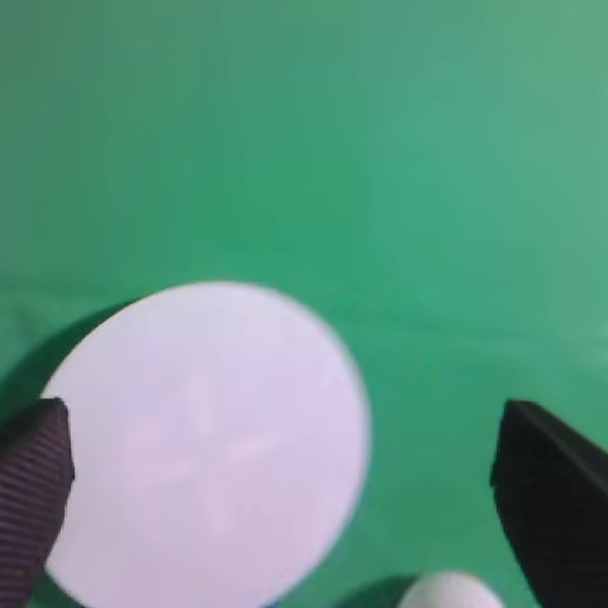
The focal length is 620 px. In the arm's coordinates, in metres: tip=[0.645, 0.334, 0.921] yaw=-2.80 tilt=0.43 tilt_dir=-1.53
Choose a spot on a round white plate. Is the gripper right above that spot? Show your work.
Round white plate: pixel (209, 443)
Going straight down, the gripper lands at: (245, 382)
Gap right in the image ≈ -0.012 m
Gap up in the image ≈ -0.021 m
Image right, in the arm's axes = (cos(yaw), sin(yaw)) = (cos(-2.80), sin(-2.80)) = (-0.942, -0.335)
Image up, in the arm's axes = (-sin(yaw), cos(yaw)) = (0.335, -0.942)
Move = gap right · image right + gap up · image up = -0.012 · (-0.942, -0.335) + (-0.021) · (0.335, -0.942) = (0.004, 0.024) m
Goal = tip + move = (0.645, 0.334) + (0.004, 0.024) = (0.649, 0.358) m
Distance to move = √(0.004² + 0.024²) = 0.024 m
Lined up (within 0.02 m)? 0.024 ≥ 0.02, so no
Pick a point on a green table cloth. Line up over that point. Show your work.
Green table cloth: pixel (379, 190)
Going straight down, the gripper lands at: (245, 382)
Gap right in the image ≈ 0.050 m
Gap up in the image ≈ 0.071 m
Image right, in the arm's axes = (cos(yaw), sin(yaw)) = (cos(-2.80), sin(-2.80)) = (-0.942, -0.335)
Image up, in the arm's axes = (-sin(yaw), cos(yaw)) = (0.335, -0.942)
Move = gap right · image right + gap up · image up = 0.050 · (-0.942, -0.335) + 0.071 · (0.335, -0.942) = (-0.023, -0.084) m
Goal = tip + move = (0.645, 0.334) + (-0.023, -0.084) = (0.622, 0.250) m
Distance to move = √((-0.023)² + (-0.084)²) = 0.087 m
Lined up to begin with (within 0.02 m)? 0.087 ≥ 0.02, so no
